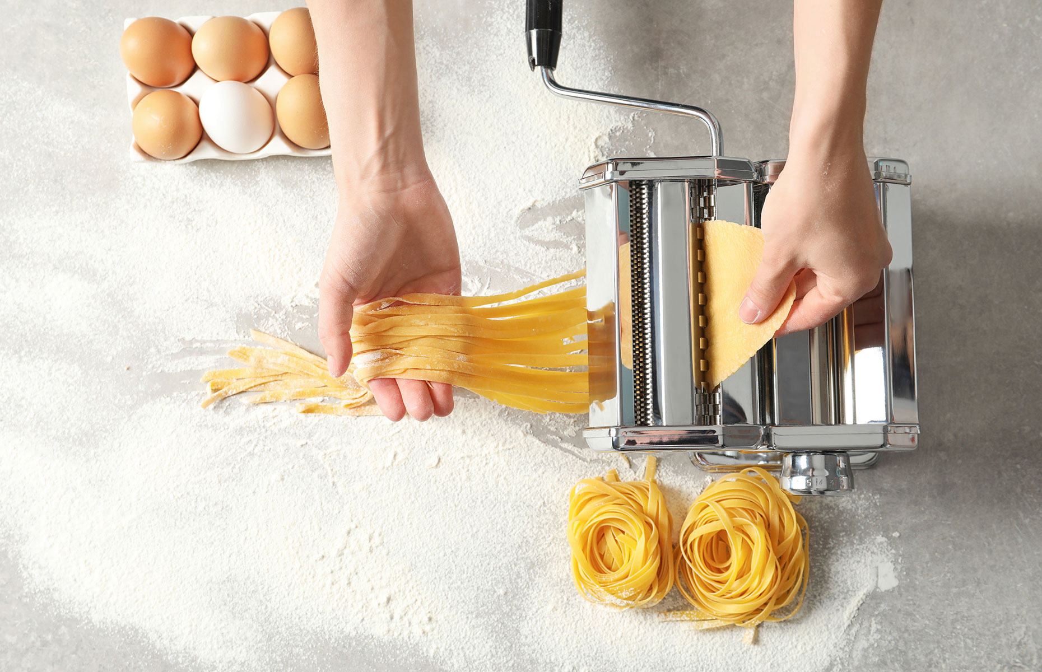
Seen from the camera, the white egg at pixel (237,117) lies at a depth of 498 millimetres.
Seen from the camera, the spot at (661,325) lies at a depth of 420 millimetres.
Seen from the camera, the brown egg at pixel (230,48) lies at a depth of 501 millimetres.
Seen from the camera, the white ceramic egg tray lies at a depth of 517 millimetres.
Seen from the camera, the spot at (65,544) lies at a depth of 516 millimetres.
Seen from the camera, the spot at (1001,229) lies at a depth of 500 millimetres.
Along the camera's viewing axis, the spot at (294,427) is 511 millimetres out.
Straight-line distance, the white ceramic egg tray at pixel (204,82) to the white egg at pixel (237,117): 41 millimetres.
